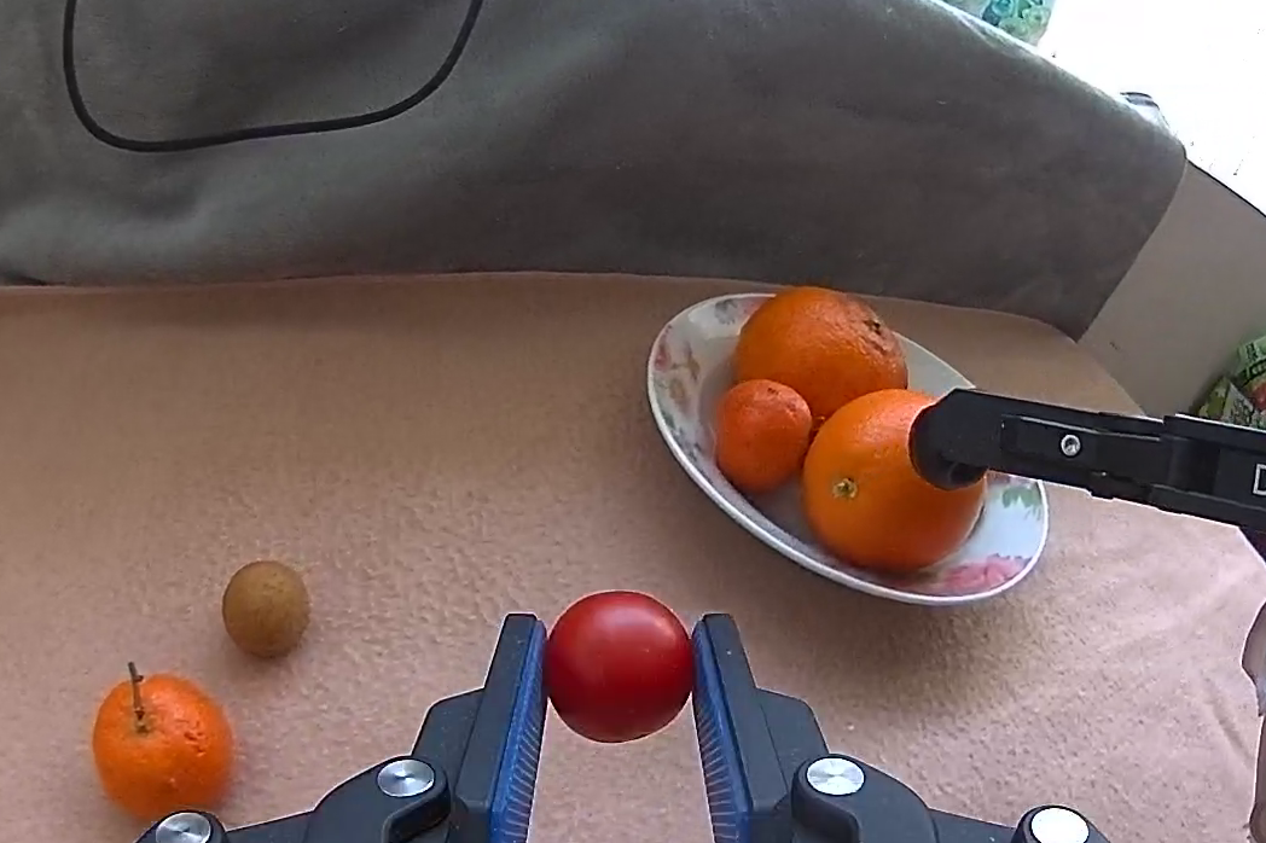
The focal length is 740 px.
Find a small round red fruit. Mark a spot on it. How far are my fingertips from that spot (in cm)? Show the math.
Where the fingertips would meet: at (620, 639), depth ≈ 13.1 cm
Small round red fruit: at (617, 669), depth ≈ 10.9 cm
Ahead = object depth − fingertip depth = 10.9 − 13.1 = -2.2 cm
Right of the fingertips ≈ 0.0 cm
Down from the fingertips ≈ -0.1 cm
Straight-line distance = √(ahead² + right² + down²) = √((-2.2)² + 0.0² + (-0.1)²) = 2.2 cm
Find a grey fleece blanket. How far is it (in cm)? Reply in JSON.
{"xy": [678, 92], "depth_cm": 28.3}
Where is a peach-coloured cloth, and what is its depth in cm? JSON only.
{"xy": [329, 408], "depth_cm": 26.1}
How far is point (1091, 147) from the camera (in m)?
0.38
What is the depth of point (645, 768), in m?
0.19
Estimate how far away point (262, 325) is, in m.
0.28
